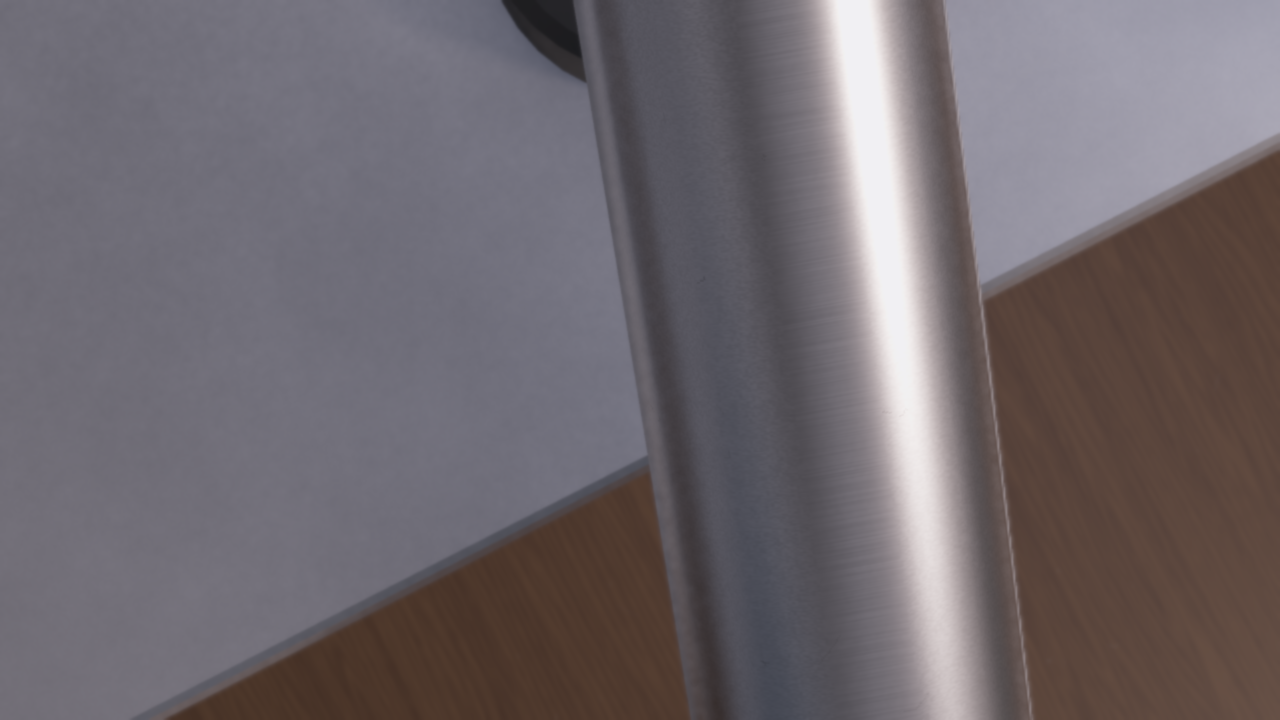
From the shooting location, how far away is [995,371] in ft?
5.376

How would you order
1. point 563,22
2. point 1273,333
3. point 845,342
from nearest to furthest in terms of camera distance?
point 845,342 < point 563,22 < point 1273,333

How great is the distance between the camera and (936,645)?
0.416 meters

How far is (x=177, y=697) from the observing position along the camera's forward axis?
2.322 feet

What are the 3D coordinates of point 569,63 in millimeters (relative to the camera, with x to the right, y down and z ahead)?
(-17, -72, 706)

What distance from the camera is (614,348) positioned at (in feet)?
2.350

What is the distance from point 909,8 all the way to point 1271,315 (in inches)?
50.79

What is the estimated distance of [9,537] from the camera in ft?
2.335

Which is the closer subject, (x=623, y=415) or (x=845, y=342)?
(x=845, y=342)

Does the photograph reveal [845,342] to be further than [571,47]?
No

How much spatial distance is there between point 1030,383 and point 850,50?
1266mm

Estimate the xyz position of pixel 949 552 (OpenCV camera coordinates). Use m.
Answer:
(0.044, 0.027, 0.414)

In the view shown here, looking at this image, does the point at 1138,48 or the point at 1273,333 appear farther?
the point at 1273,333

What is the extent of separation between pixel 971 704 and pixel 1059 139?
32.3 cm

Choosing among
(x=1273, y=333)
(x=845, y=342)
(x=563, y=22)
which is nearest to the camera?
(x=845, y=342)

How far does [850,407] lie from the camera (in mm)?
401

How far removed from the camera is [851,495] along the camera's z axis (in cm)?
40.6

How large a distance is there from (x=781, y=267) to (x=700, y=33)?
1.33 inches

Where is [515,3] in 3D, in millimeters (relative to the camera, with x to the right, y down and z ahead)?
(-30, -85, 694)

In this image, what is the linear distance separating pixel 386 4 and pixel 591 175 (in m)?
0.067

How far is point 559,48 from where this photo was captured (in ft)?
2.280

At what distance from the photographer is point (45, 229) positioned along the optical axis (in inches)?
28.35
